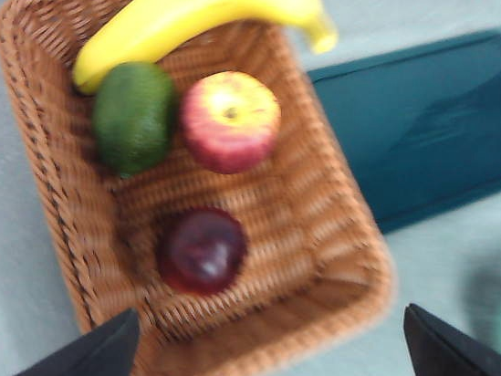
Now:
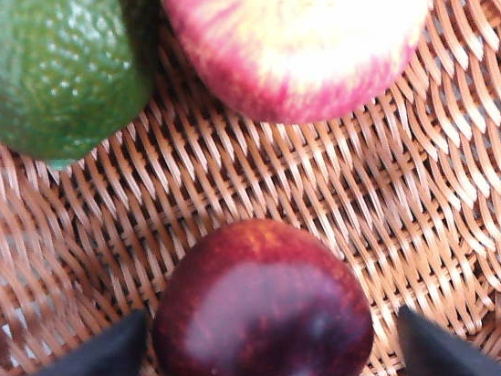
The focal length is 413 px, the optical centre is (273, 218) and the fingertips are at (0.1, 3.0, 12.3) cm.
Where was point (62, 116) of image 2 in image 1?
[135, 155]
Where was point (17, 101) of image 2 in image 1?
[121, 146]
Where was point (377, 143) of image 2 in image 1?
[267, 193]
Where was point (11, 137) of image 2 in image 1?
[112, 161]
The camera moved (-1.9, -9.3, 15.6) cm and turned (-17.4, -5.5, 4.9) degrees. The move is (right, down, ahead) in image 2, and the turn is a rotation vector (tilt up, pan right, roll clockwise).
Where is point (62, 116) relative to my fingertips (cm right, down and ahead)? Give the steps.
Same point in image 1: (135, 155)
Lens distortion: small
Without the rotation = (135, 155) rotated by (17.4, 5.5, -4.9) degrees = (157, 32)
Shift in x = 157 - 62 = 95 px
Pixels from centre = 157 - 273 = -116 px
Depth = (focal length * move right - pixels from centre * move ahead) / shift = (413 * (-1.9) - (-116) * 15.6) / 95 = (-784.7 - (-1809.6)) / 95 = 1024.9 / 95 = 10.8 cm
Right of the camera = (x - centre x) * depth / focal length = (62 - 273) * 10.8 / 413 = -5.5 cm
Down from the camera = (y - centre y) * depth / focal length = (116 - 218) * 10.8 / 413 = -2.7 cm
From the fingertips = (right, down, depth) - fingertips = (-5.5, -2.7, 10.8) - (0.1, 3.0, 12.3) = (-5.6, -5.7, -1.5) cm
Would closing now pinch that exact spot? no
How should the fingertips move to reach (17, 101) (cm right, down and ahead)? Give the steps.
Same point in image 1: (121, 146)
Lens distortion: small
Without the rotation = (121, 146) rotated by (17.4, 5.5, -4.9) degrees = (141, 23)
Shift in x = 141 - 17 = 124 px
Pixels from centre = 141 - 273 = -132 px
Depth = (focal length * move right - pixels from centre * move ahead) / shift = (413 * (-1.9) - (-132) * 15.6) / 124 = (-784.7 - (-2059.2)) / 124 = 1274.5 / 124 = 10.3 cm
Right of the camera = (x - centre x) * depth / focal length = (17 - 273) * 10.3 / 413 = -6.4 cm
Down from the camera = (y - centre y) * depth / focal length = (101 - 218) * 10.3 / 413 = -2.9 cm
From the fingertips = (right, down, depth) - fingertips = (-6.4, -2.9, 10.3) - (0.1, 3.0, 12.3) = (-6.5, -5.9, -2.0) cm
Would closing now pinch that exact spot? no
